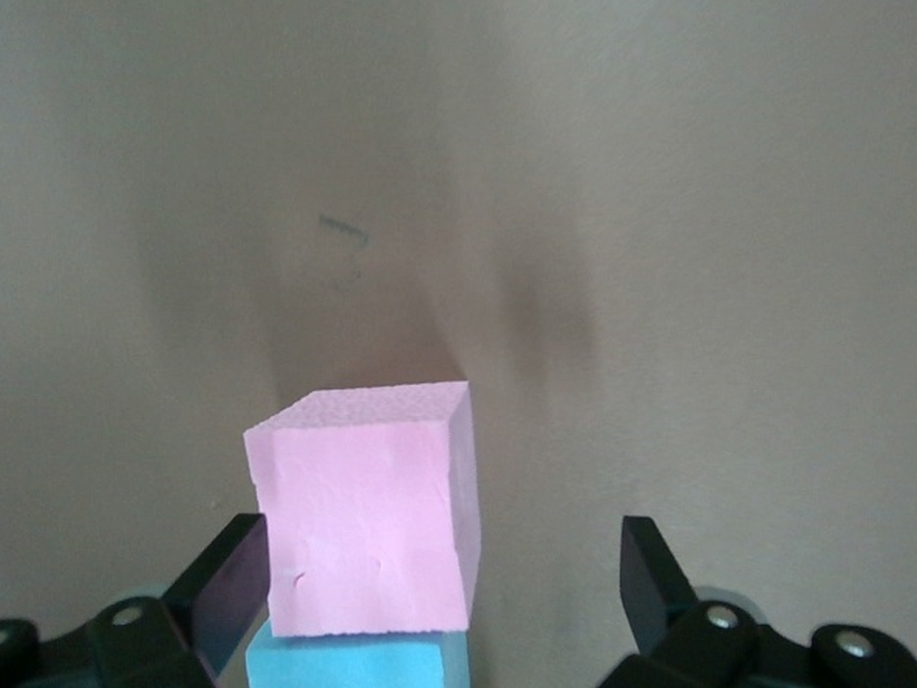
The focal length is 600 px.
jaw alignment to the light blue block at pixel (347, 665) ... left by 0.030 m, down by 0.039 m
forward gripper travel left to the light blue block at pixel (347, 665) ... 0.008 m
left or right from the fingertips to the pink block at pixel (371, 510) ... left
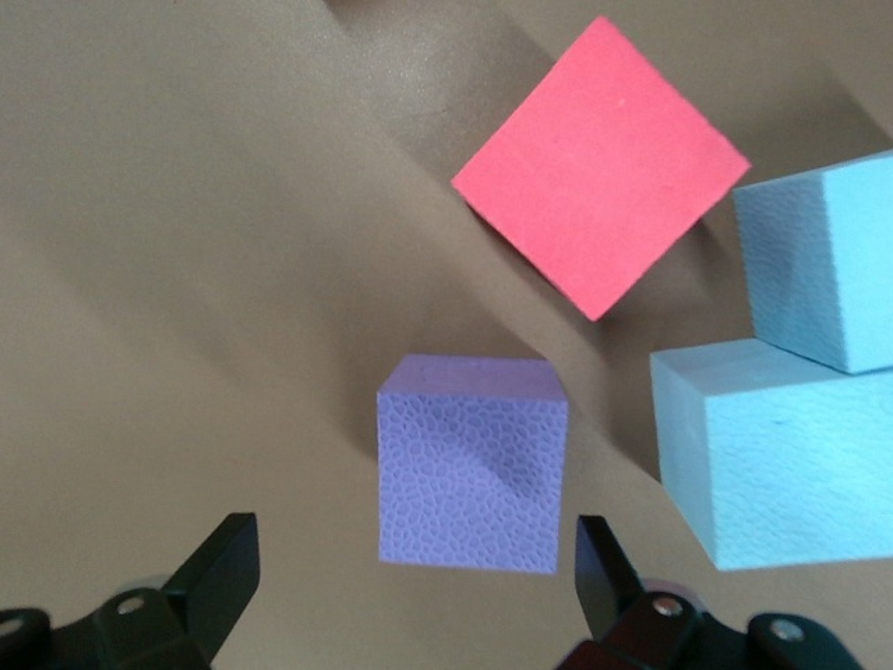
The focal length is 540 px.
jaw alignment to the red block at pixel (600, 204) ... right by 0.054 m, up by 0.102 m
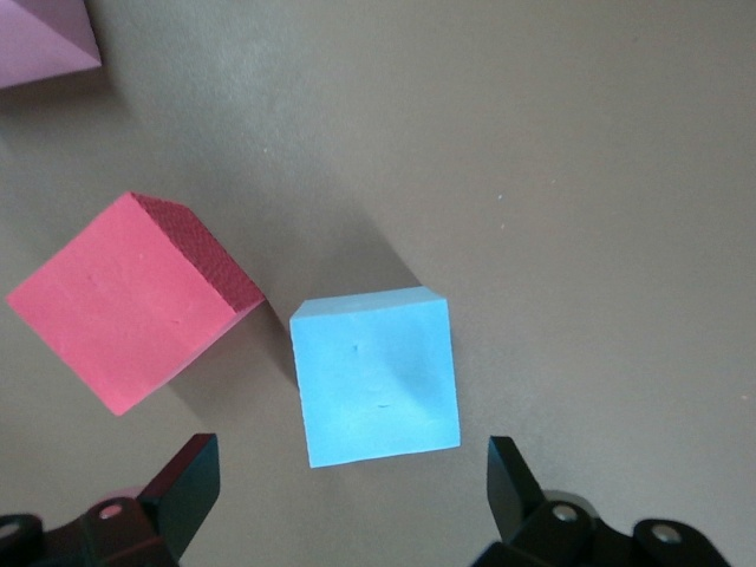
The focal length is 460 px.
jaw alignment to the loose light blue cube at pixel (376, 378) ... right by 0.008 m, up by 0.026 m
